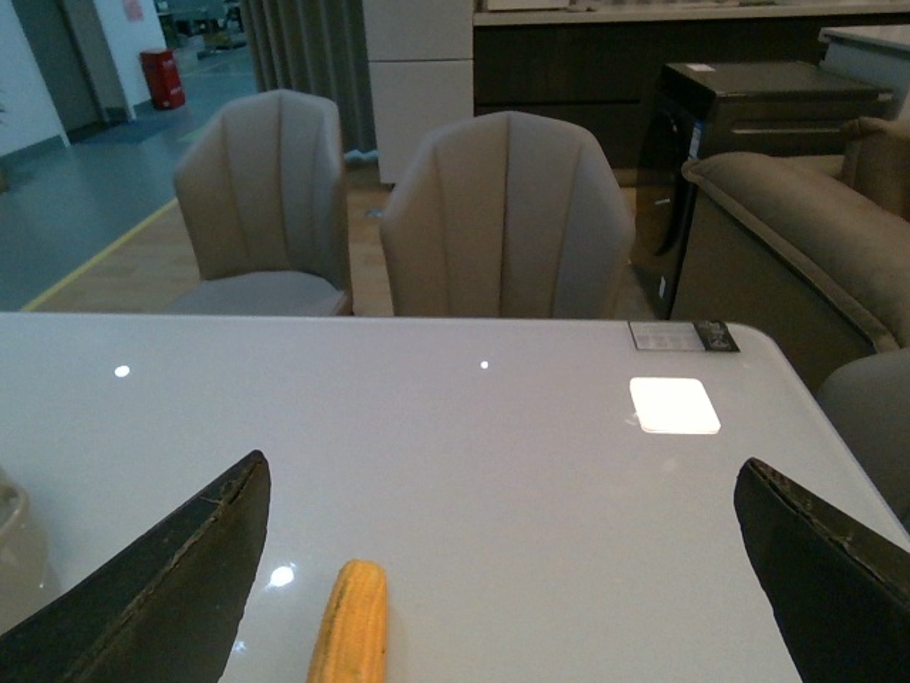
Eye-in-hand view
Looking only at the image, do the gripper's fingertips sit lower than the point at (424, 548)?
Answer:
No.
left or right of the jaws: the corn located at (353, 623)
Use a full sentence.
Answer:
Relative to the end effector, the corn located at (353, 623) falls on the left.
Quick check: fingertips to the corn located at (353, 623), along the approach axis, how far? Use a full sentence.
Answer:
Along the tool axis, the corn located at (353, 623) sits beyond the tool tip by 151 millimetres.
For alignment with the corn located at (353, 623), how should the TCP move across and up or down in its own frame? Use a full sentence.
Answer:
The alignment correction needed for the corn located at (353, 623) in gripper coordinates is 75 millimetres to the left and 269 millimetres down.
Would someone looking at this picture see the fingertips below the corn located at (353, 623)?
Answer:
No.
